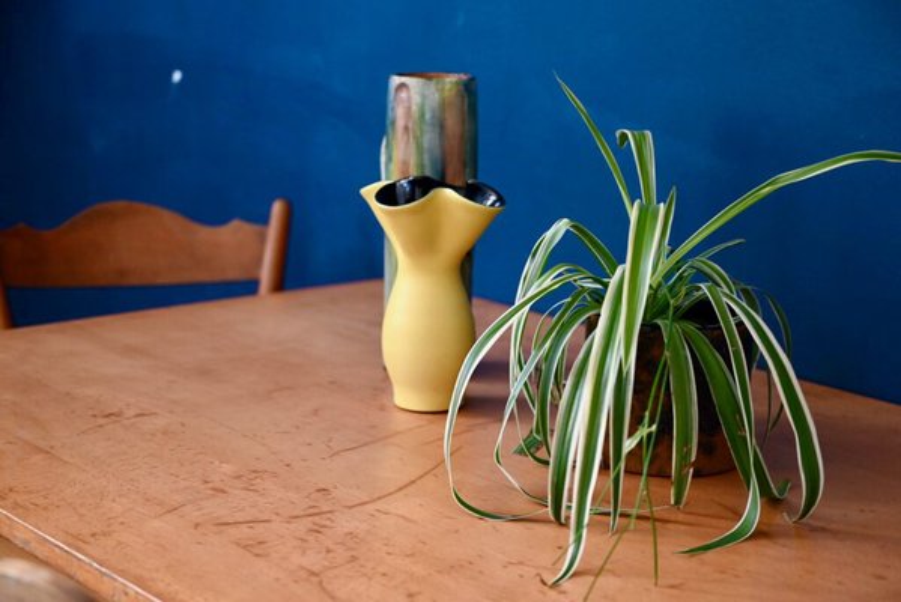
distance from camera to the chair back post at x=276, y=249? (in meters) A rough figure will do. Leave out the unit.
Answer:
2.5
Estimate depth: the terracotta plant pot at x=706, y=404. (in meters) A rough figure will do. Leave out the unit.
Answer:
1.7
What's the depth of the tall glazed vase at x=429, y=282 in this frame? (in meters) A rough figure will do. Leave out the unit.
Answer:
1.9
